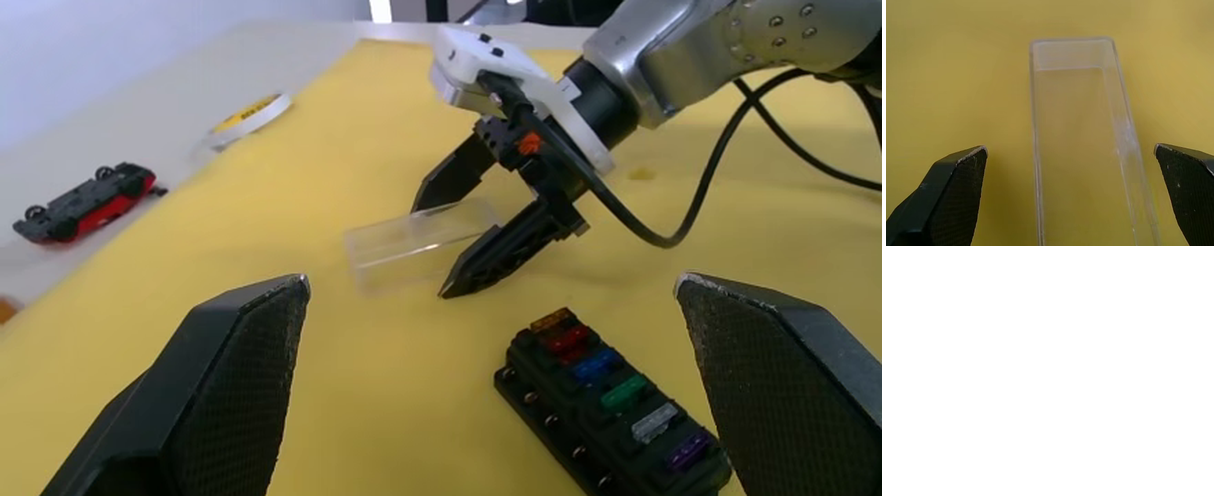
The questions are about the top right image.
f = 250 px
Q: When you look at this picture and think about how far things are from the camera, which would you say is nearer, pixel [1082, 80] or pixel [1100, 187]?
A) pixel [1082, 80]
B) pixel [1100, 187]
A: B
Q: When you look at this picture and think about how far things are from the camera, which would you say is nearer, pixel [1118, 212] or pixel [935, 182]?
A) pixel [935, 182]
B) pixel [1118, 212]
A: A
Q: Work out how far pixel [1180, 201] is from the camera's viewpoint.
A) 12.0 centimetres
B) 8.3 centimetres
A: B
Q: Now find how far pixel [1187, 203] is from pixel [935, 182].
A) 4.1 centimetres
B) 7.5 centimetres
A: B
